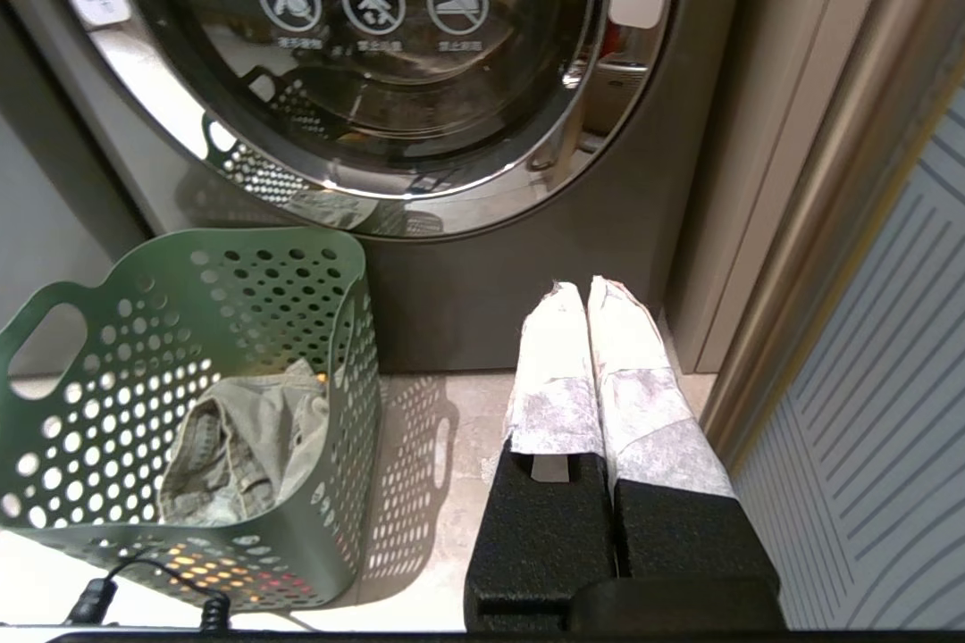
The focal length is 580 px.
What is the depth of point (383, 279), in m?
0.715
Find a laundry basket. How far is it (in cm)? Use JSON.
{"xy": [227, 302], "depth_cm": 72.9}
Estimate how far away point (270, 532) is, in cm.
49.8
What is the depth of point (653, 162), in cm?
62.3
